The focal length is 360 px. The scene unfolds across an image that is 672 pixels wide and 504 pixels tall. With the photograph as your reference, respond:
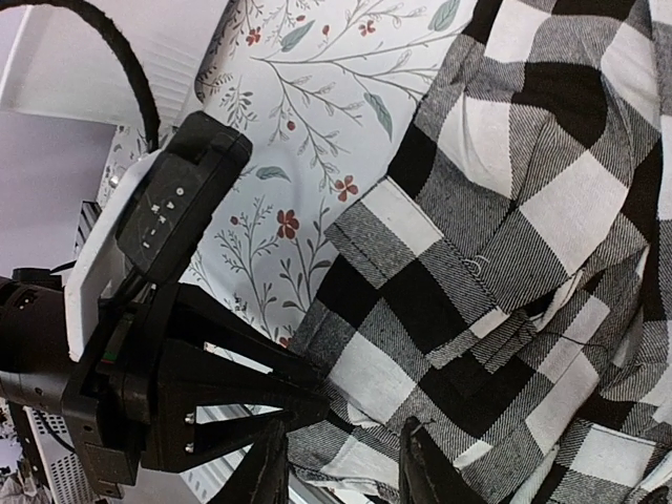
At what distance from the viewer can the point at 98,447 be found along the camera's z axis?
0.086 m

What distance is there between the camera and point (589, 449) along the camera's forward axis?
0.320 ft

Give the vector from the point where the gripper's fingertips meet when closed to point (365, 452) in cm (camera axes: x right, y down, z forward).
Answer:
(1.3, 4.8, 6.6)

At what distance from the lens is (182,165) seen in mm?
92

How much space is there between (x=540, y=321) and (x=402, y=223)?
75mm

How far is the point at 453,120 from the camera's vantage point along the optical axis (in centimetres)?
13.1

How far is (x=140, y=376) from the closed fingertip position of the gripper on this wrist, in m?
0.066

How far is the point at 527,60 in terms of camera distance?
0.409ft

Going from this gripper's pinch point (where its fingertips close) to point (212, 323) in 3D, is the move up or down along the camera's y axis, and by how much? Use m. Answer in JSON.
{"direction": "up", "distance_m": 0.021}

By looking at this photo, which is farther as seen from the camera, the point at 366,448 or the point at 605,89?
the point at 366,448

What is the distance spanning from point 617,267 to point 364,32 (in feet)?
0.618

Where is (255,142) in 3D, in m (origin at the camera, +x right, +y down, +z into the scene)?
(-0.058, -0.076, 0.239)

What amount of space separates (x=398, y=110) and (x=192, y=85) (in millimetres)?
186

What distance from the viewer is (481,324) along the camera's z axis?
136mm

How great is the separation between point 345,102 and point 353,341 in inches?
5.31

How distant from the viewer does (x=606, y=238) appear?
10.6 centimetres

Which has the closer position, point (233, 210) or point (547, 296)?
point (547, 296)

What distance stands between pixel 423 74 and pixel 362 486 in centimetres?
21.7

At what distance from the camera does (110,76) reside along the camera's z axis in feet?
0.653

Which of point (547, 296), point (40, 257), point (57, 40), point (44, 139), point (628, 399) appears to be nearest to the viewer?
point (628, 399)

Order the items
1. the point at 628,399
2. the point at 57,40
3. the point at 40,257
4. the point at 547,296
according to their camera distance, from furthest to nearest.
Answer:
the point at 40,257 > the point at 57,40 > the point at 547,296 > the point at 628,399

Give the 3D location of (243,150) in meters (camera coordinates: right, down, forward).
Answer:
(-0.028, -0.030, 0.101)

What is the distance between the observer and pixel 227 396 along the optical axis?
0.121 meters

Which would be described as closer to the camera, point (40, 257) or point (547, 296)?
point (547, 296)

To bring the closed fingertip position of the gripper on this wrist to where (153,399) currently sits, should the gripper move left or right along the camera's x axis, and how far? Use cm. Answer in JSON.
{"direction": "left", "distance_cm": 6.4}

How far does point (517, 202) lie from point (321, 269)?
0.113m

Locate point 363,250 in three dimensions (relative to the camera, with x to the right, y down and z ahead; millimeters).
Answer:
(12, 0, 169)
